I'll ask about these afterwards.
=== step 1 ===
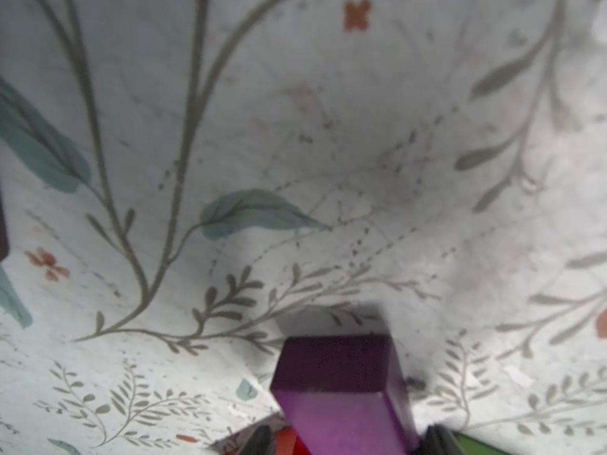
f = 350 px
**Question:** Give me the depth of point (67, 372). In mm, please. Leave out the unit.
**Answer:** 138

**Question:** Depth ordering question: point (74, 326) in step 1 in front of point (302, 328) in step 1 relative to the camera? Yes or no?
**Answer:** No

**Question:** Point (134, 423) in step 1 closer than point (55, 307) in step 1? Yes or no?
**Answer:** No

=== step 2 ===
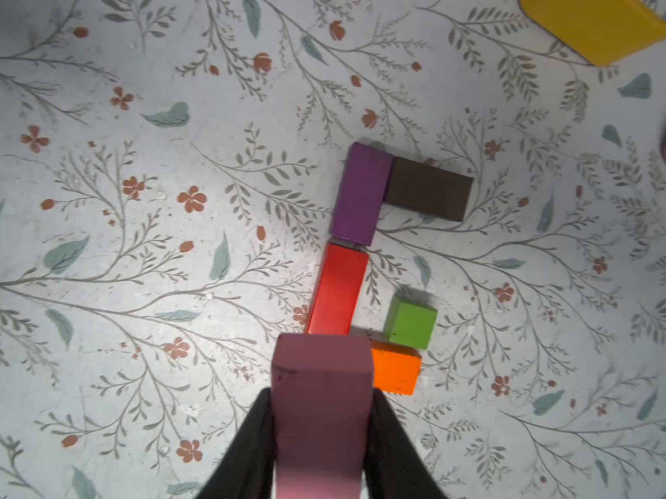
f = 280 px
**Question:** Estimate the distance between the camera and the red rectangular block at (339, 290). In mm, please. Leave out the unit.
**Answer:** 193

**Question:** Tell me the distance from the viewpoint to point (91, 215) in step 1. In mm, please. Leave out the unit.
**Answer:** 85

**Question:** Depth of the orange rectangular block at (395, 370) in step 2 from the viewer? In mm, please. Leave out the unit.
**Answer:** 208

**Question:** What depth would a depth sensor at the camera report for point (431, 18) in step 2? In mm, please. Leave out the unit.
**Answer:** 194

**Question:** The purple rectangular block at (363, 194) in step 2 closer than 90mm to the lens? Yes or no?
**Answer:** No

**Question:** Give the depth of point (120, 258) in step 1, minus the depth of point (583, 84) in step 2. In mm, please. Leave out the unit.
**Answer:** -131

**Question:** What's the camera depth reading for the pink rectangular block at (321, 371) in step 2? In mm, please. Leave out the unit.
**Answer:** 77

